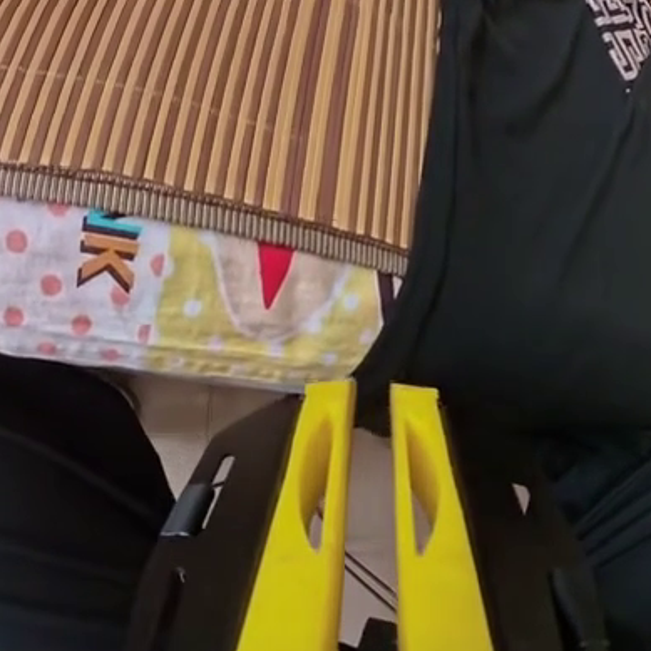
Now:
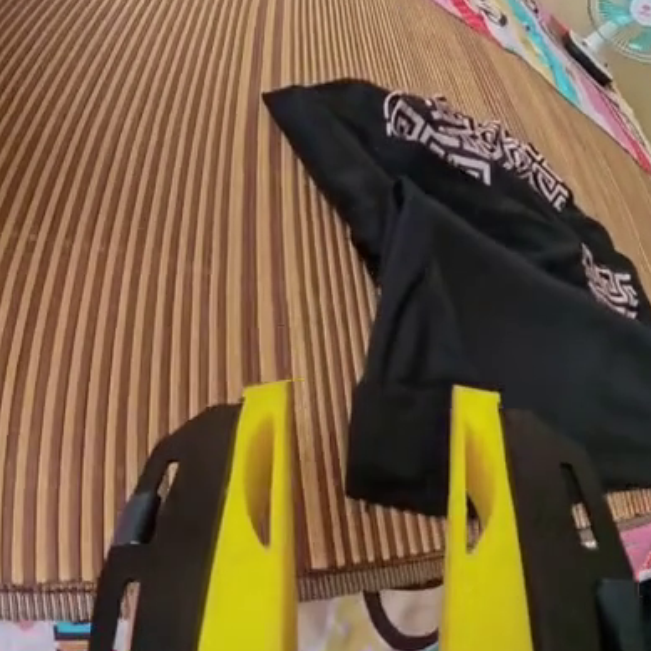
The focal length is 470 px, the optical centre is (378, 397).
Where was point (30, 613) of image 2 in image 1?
[68, 198]
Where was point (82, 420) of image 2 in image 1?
[152, 55]
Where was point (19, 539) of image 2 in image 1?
[74, 135]
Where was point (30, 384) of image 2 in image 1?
[112, 22]
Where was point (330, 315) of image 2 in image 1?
[397, 32]
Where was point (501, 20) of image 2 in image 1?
out of view
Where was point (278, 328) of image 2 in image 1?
[346, 27]
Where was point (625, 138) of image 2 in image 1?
out of view
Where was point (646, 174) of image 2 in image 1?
out of view
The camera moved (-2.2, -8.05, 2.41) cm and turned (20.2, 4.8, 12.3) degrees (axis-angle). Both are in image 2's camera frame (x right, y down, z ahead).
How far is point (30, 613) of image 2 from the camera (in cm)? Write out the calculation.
Match in image 1: (68, 198)
Lens distortion: too large to triangulate
Estimated depth ≈ 14.9 cm
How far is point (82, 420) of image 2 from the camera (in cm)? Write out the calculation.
Match in image 1: (152, 55)
Lens distortion: too large to triangulate
Estimated depth ≈ 18.8 cm
